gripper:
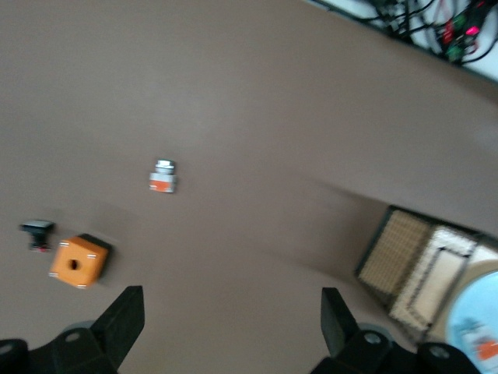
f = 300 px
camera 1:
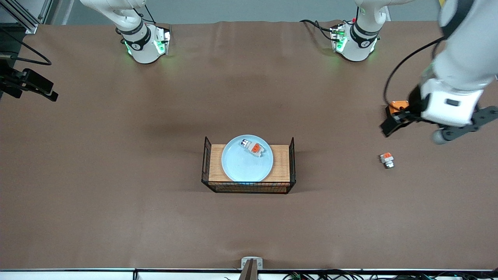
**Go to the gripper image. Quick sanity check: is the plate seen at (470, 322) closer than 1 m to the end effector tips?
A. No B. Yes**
B. Yes

